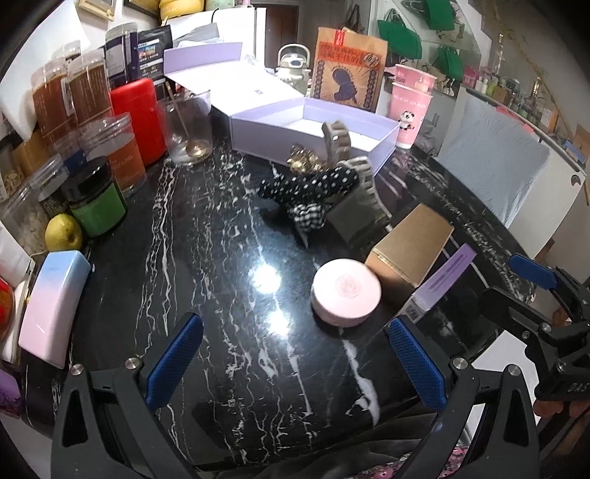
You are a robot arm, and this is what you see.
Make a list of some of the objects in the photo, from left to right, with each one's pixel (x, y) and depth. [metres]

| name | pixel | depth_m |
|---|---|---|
| red plastic container | [138, 98] | 0.224 |
| clear plastic cup | [185, 121] | 0.251 |
| lavender open box | [266, 116] | 0.362 |
| black polka dot scrunchie | [308, 189] | 0.197 |
| pink round container | [344, 292] | 0.152 |
| brown cardboard box | [401, 261] | 0.152 |
| pink round container | [408, 106] | 0.330 |
| pink round container | [411, 77] | 0.286 |
| purple thin box | [431, 291] | 0.123 |

